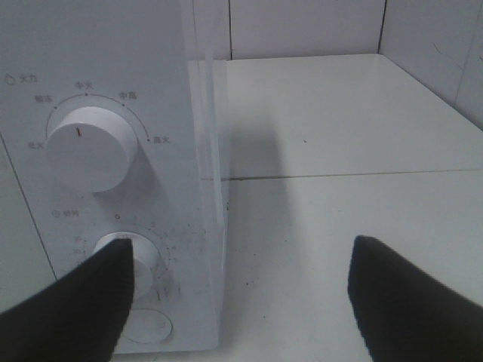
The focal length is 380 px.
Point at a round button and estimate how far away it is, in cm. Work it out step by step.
Pixel: (93, 145)
Endpoints: (73, 188), (108, 110)
Size in pixels = √((108 - 73)² + (188 - 110)²) = 85 px
True size ≈ 4.0 cm
Distance = focal length · true size / size in pixels = 380 · 4.0 / 85 = 17.9 cm
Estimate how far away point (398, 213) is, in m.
0.423
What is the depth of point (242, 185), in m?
0.481
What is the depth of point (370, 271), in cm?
10.5
